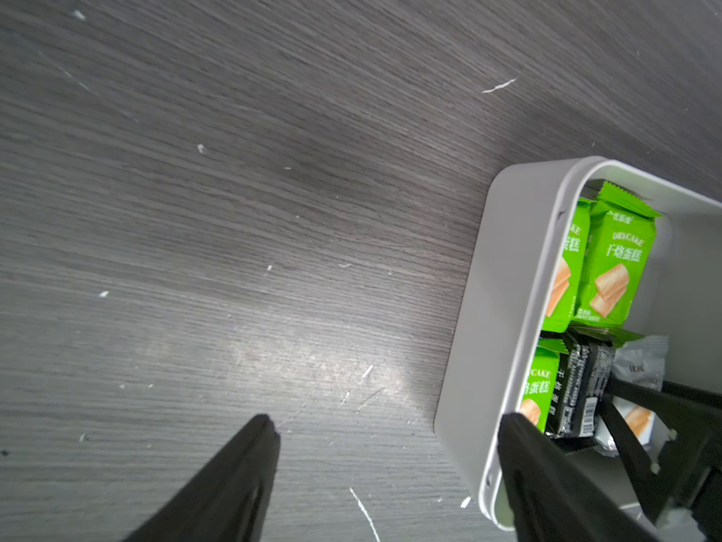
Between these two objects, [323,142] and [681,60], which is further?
[681,60]

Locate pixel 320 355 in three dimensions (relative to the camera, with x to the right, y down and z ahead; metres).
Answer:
(-0.022, 0.044, 0.172)

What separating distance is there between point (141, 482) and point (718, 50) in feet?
1.49

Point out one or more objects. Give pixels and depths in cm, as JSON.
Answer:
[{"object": "cookies", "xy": [615, 268], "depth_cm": 17.6}, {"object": "table", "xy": [176, 235], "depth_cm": 14.2}]

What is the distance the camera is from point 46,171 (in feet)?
0.41

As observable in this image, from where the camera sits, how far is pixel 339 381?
178 millimetres

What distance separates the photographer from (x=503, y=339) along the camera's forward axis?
0.15 meters

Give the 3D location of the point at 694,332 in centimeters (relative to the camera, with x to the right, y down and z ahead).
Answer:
(24.3, 4.2, 20.7)

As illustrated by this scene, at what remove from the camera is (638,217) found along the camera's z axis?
0.570ft

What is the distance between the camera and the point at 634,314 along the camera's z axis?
235 millimetres

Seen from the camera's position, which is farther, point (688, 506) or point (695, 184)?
point (695, 184)

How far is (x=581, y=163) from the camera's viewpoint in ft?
0.43

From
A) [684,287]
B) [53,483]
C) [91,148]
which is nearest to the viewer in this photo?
[91,148]

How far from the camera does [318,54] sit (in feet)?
0.46

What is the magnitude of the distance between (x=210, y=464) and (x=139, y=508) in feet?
0.44

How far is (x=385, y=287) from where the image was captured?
17.4 centimetres

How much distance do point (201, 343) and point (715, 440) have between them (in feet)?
0.84

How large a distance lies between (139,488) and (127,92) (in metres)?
0.17
